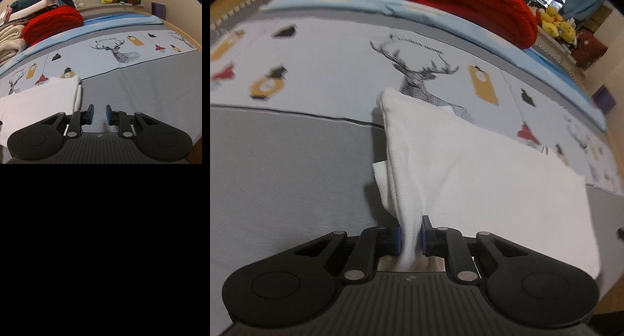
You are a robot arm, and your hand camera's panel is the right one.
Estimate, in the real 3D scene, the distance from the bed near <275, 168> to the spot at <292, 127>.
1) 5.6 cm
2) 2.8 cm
1)
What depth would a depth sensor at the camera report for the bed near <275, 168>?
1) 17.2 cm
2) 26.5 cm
1)
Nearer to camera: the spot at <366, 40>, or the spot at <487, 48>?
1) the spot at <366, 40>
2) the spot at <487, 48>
1)
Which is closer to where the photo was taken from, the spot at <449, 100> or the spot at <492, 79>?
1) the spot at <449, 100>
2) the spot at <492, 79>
1)
